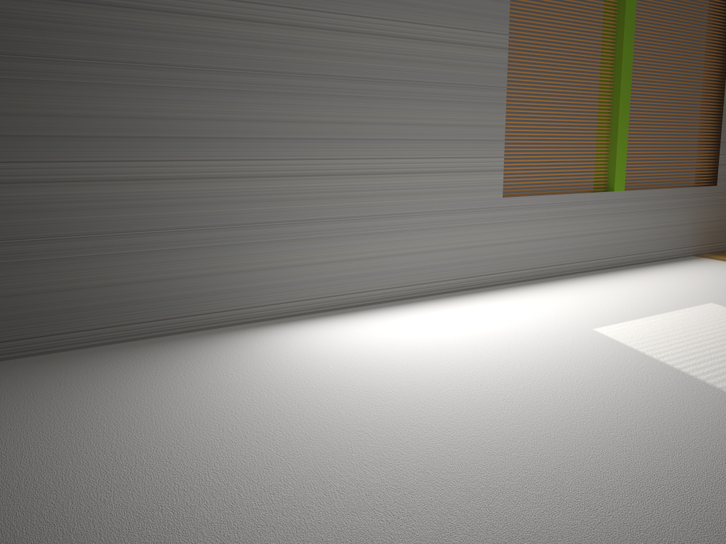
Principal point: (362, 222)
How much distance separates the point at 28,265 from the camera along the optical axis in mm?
3057

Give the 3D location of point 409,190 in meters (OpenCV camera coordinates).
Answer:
(0.31, -0.21, 4.18)

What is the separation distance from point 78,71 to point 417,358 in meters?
2.19

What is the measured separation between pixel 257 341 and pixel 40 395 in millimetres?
1084

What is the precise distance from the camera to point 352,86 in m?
3.87

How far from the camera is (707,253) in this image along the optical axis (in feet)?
20.1

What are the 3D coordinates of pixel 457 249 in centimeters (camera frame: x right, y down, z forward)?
(67, 20, 446)

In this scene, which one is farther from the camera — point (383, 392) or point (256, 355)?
point (256, 355)

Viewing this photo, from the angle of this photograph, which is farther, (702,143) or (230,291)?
(702,143)

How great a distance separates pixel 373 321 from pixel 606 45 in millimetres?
3234

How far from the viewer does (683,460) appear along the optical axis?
2.16 m

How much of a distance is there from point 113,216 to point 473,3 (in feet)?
8.93

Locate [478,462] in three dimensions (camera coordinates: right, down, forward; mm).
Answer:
(394, 818, 2131)

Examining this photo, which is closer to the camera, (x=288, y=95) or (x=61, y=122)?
(x=61, y=122)

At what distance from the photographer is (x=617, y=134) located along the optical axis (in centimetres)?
522

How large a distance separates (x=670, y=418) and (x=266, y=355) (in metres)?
1.84

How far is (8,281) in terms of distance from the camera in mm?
3020

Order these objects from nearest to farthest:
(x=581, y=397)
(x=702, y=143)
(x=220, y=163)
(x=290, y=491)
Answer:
(x=290, y=491)
(x=581, y=397)
(x=220, y=163)
(x=702, y=143)

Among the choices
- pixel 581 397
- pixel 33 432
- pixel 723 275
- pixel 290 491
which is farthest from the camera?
pixel 723 275

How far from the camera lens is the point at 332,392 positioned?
270 cm

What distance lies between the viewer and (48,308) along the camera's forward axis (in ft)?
10.3

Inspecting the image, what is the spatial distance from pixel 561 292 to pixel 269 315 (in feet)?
7.03

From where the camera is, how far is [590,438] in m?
2.31
